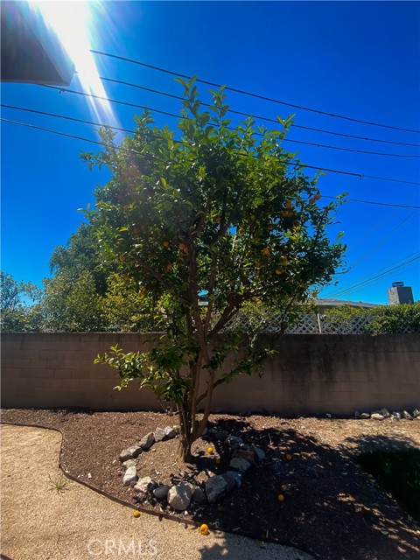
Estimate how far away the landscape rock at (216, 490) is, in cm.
300.5
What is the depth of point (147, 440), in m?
3.955
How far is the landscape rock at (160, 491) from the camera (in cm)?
300.8
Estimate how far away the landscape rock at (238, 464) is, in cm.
339.6
